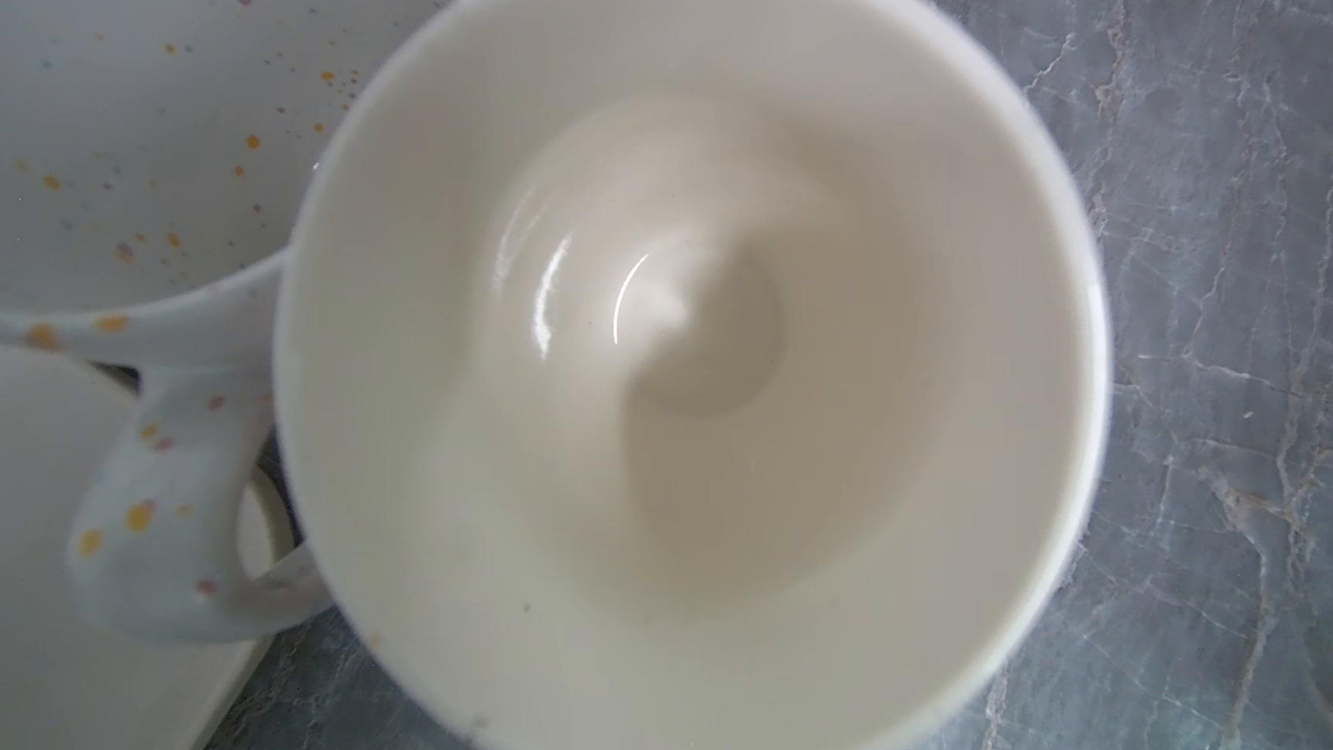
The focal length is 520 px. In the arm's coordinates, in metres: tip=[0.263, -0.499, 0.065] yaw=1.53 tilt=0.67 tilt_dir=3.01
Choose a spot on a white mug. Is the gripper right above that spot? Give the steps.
White mug: pixel (174, 32)
Going straight down, the gripper lands at: (690, 576)
Gap right in the image ≈ -0.110 m
Gap up in the image ≈ 0.112 m
Image right, in the arm's axes = (cos(yaw), sin(yaw)) = (cos(1.53), sin(1.53)) = (0.041, 0.999)
Image up, in the arm's axes = (-sin(yaw), cos(yaw)) = (-0.999, 0.041)
Move = gap right × image right + gap up × image up = -0.110 × (0.041, 0.999) + 0.112 × (-0.999, 0.041) = (-0.116, -0.105) m
Target = tip + move = (0.263, -0.499) + (-0.116, -0.105) = (0.147, -0.604) m
Distance to move = √((-0.116)² + (-0.105)²) = 0.156 m
Lined up (within 0.02 m)? 0.156 ≥ 0.02, so no
